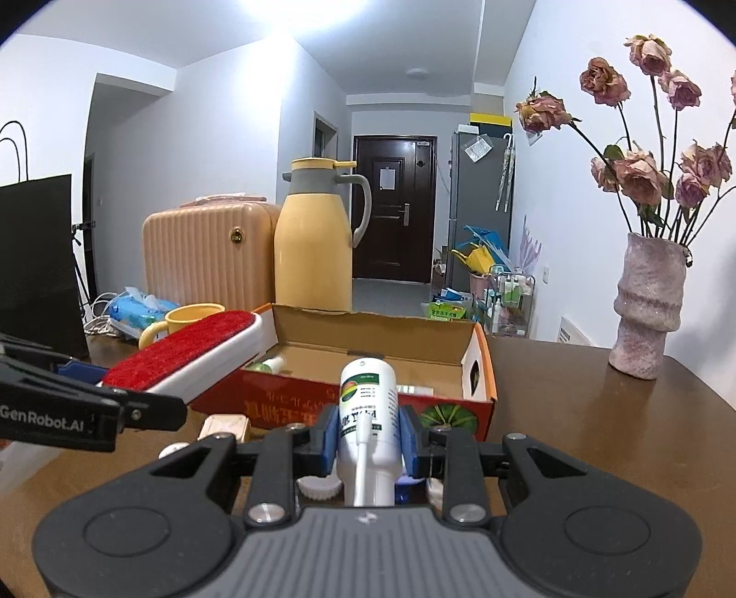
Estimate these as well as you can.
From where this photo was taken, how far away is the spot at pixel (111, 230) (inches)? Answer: 123.9
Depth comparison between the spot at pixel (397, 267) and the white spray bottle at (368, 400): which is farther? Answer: spot at pixel (397, 267)
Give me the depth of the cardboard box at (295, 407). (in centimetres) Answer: 31.6
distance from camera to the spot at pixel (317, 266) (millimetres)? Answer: 556
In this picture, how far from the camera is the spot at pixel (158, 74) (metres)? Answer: 2.196
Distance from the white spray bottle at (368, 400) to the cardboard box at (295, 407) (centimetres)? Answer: 19.8
